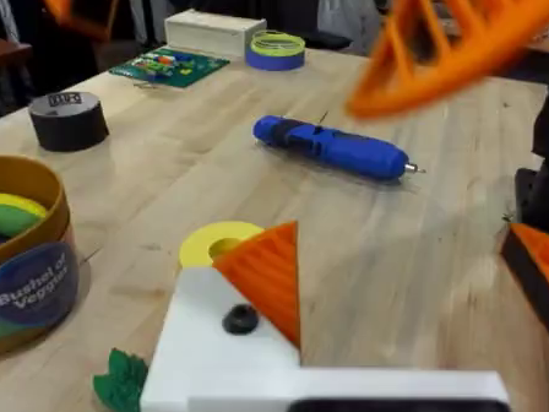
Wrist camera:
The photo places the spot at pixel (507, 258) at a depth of 20 cm.
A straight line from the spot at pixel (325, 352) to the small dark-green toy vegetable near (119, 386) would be 15 cm long.
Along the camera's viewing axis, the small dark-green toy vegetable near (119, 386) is 29 cm out.
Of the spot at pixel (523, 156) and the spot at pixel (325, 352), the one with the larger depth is the spot at pixel (523, 156).
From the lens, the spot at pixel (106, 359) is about 33 cm away.
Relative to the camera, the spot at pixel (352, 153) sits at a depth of 53 cm.
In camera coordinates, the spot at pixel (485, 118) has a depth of 70 cm.
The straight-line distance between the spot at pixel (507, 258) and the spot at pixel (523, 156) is 47 cm.
